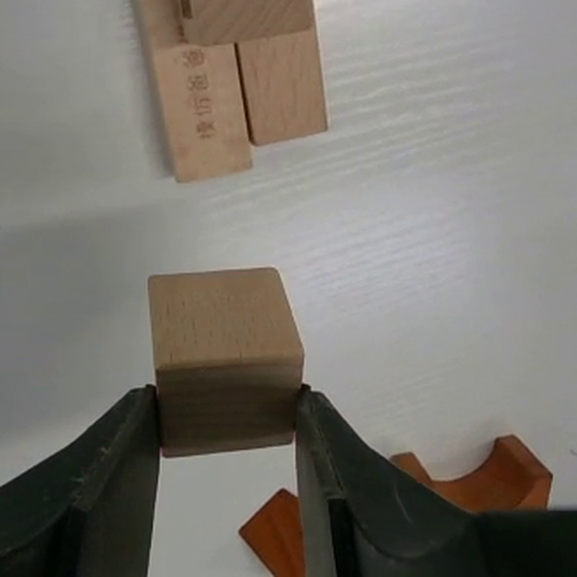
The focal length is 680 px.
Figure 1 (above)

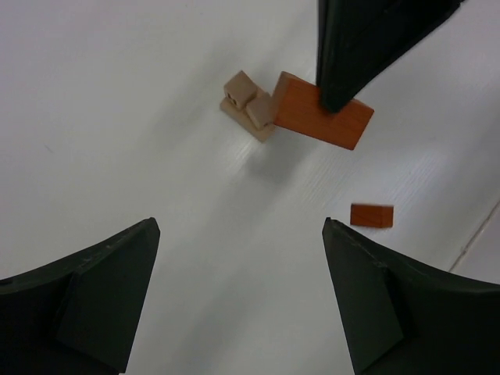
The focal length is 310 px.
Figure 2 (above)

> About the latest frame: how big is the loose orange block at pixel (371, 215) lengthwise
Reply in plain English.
It's about 56 millimetres long.
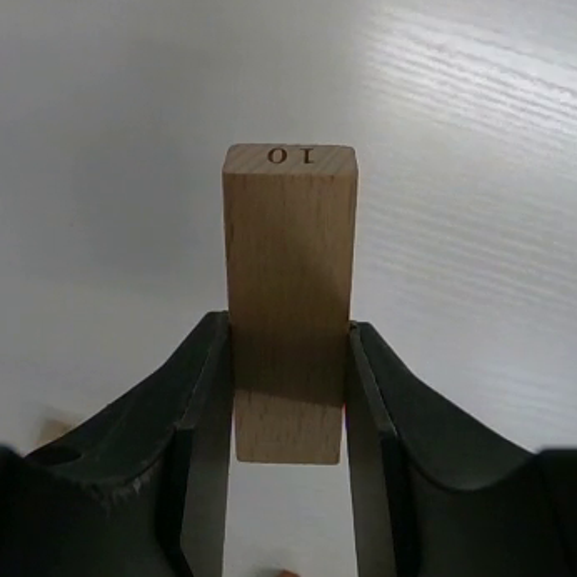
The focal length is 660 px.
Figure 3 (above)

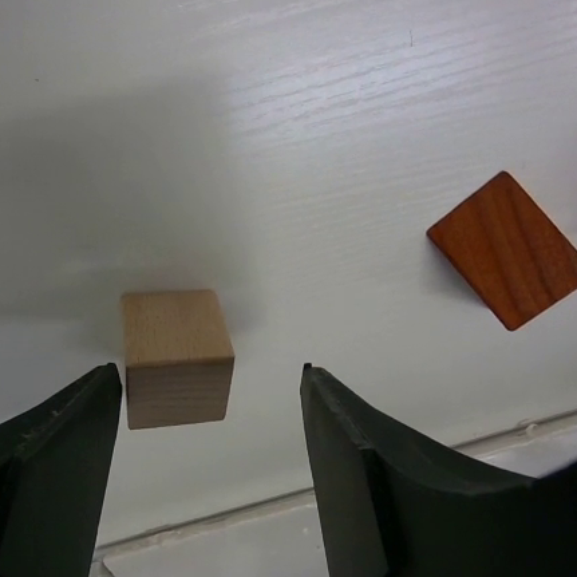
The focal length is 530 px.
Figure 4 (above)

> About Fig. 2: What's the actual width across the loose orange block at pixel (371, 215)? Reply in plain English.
Just about 30 millimetres.
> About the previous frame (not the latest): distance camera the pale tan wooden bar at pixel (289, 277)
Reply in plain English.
123 millimetres or so.
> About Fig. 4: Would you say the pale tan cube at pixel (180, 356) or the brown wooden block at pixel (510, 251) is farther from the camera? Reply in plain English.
The brown wooden block.
